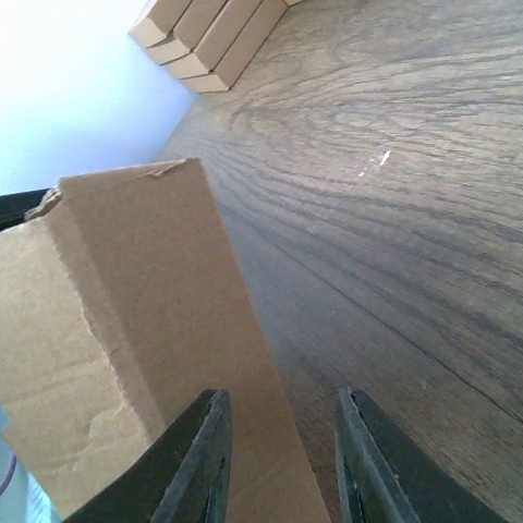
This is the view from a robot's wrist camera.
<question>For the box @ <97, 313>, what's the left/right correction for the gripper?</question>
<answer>41 millimeters to the left</answer>
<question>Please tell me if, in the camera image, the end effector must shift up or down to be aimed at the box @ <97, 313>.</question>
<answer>Up</answer>
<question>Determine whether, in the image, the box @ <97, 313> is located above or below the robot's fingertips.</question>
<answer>Above</answer>
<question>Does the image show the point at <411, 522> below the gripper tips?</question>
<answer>Yes</answer>
